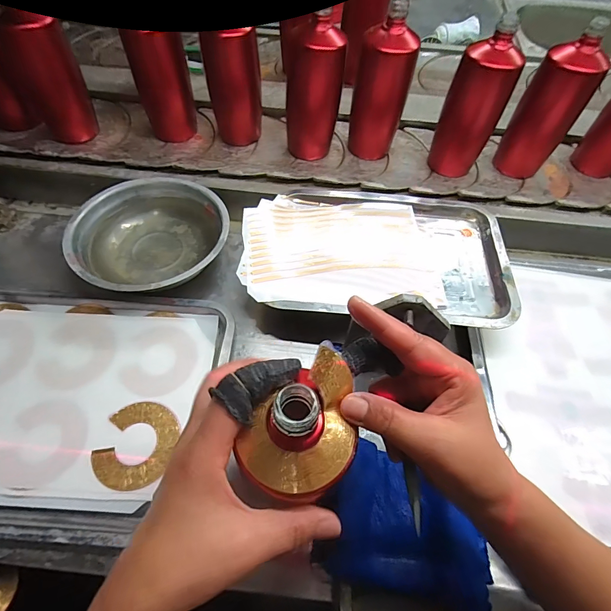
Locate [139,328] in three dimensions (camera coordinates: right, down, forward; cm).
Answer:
(-20.2, 2.8, 43.6)

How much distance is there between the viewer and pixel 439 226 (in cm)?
50.1

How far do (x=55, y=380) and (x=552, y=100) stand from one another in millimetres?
749

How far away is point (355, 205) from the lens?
1.665ft

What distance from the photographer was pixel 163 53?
0.522 metres

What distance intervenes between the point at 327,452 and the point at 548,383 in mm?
343

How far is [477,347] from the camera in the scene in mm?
433

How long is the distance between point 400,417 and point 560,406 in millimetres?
310

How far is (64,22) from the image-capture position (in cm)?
81.3

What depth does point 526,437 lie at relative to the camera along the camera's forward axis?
38.5 centimetres

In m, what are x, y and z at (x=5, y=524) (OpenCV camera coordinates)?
(-0.261, 0.190, 0.313)

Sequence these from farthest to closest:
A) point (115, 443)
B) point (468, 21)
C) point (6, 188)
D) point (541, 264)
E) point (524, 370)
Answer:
point (468, 21)
point (6, 188)
point (541, 264)
point (524, 370)
point (115, 443)

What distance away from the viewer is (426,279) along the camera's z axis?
448mm

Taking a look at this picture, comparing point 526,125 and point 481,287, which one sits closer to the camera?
point 481,287

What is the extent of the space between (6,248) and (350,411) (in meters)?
0.572

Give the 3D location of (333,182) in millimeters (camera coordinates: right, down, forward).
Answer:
(45, -198, 574)

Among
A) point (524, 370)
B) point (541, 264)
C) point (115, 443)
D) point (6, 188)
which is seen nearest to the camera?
point (115, 443)

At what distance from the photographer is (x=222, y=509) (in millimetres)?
197

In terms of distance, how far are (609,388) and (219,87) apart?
665mm

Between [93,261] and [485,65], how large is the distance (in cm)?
58.0

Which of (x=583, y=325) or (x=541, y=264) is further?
(x=541, y=264)

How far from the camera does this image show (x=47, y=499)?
1.085 ft

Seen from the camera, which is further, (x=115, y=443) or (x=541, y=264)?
(x=541, y=264)
